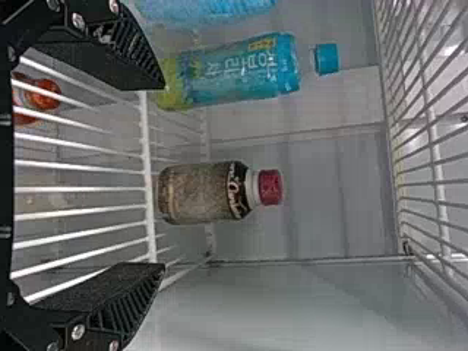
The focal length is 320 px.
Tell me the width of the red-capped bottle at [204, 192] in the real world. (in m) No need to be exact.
A grasp on the red-capped bottle at [204, 192] requires a jaw opening of about 0.06 metres.
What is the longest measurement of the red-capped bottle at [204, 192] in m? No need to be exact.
In the real world, the longest dimension of the red-capped bottle at [204, 192] is about 0.13 metres.
